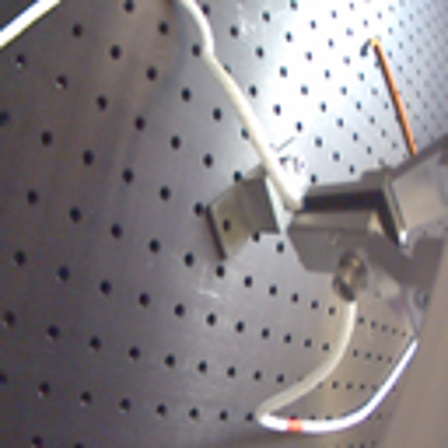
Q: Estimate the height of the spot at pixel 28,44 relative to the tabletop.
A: 0.0 cm
